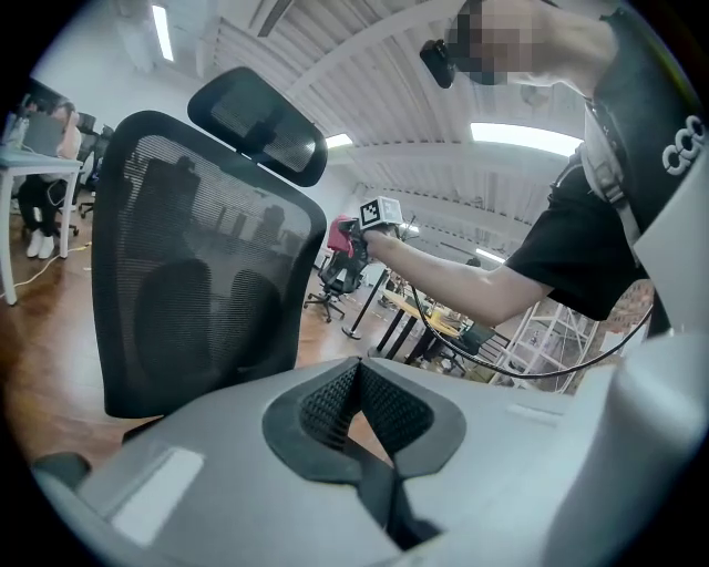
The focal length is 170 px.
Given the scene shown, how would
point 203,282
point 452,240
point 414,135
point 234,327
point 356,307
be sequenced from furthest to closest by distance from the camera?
point 452,240, point 356,307, point 414,135, point 234,327, point 203,282

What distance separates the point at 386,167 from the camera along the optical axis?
127.23 inches

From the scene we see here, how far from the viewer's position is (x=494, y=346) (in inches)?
142.72

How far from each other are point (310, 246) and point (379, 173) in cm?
401.1

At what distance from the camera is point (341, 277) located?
204.0cm

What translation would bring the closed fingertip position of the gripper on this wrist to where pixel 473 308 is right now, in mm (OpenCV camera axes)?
(203, 1, 164)

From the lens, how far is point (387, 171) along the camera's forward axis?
3.333m

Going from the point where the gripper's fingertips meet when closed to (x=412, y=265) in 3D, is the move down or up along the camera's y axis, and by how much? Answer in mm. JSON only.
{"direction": "up", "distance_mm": 81}

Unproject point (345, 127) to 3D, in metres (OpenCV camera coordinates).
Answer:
(-0.259, -2.742, 2.426)

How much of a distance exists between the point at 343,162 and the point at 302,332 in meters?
3.516

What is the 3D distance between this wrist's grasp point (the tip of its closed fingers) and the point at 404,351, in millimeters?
2468

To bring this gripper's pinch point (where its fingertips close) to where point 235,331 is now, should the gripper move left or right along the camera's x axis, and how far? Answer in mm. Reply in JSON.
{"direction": "left", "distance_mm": 249}

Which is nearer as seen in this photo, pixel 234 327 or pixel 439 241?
pixel 234 327

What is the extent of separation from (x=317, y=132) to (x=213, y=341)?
1.707ft

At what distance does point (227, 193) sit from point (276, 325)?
0.967 feet

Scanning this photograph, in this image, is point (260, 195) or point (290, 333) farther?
point (290, 333)

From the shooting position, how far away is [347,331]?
6.713ft

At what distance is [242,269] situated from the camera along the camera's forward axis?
0.937 feet

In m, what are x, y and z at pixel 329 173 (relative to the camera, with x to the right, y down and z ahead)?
(-0.759, -2.700, 3.834)

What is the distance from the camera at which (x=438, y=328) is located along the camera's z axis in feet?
4.127

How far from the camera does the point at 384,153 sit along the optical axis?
2.468m

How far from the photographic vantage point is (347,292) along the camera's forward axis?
214.4cm

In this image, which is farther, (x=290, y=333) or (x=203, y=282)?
(x=290, y=333)

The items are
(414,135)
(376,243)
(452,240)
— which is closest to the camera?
(376,243)

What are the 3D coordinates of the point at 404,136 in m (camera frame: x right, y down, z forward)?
(0.701, -2.203, 2.088)

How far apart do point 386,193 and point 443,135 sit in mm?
2608

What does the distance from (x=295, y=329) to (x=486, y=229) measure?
3625 millimetres
